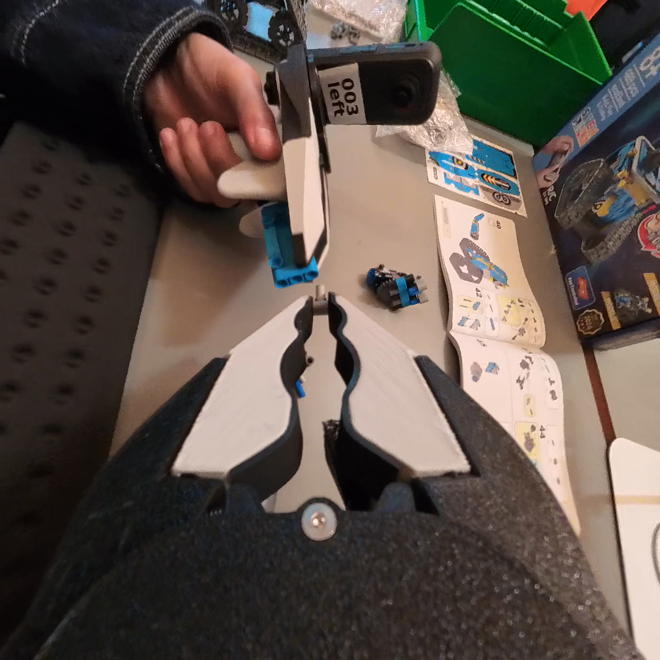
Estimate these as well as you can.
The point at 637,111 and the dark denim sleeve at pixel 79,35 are 0.542 m apart.
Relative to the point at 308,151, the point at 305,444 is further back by 0.077 m.
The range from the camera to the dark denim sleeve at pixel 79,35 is 0.175 m.
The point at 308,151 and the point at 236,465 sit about 0.150 m from each other.
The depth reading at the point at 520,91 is 0.436 m.
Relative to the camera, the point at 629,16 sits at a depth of 0.766 m.
